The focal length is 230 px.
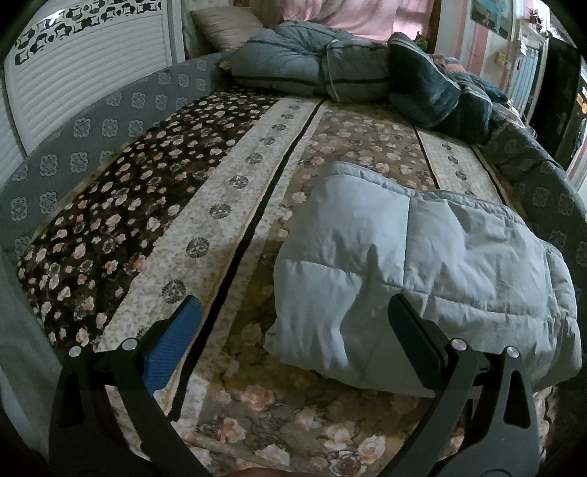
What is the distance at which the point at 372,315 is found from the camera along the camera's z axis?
0.174 m

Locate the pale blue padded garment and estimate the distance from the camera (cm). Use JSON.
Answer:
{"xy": [421, 278], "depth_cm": 17.2}

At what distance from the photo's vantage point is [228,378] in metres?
0.236

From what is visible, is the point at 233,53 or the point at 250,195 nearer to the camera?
the point at 250,195

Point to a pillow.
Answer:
(223, 22)

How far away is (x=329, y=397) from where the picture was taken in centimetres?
22.2

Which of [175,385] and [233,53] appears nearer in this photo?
[175,385]

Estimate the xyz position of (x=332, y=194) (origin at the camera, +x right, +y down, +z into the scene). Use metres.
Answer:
(0.044, -0.042, 0.236)

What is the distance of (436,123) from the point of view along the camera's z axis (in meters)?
0.720

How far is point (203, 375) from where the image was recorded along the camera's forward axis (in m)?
0.235

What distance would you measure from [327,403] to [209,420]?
0.149m

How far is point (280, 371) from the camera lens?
246mm

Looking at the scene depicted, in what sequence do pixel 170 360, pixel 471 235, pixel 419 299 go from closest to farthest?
pixel 170 360 < pixel 419 299 < pixel 471 235

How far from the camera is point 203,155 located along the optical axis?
0.568 meters

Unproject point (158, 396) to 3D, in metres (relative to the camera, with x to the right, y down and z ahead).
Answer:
(-0.177, 0.216, 0.203)

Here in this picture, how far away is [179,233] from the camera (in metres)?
0.389

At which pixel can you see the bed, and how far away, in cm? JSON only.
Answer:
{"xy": [234, 191], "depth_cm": 46.8}

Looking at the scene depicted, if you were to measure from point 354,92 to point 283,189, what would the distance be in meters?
0.704

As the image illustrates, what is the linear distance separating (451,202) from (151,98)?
100.9 centimetres

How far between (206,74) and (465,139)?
4.223ft
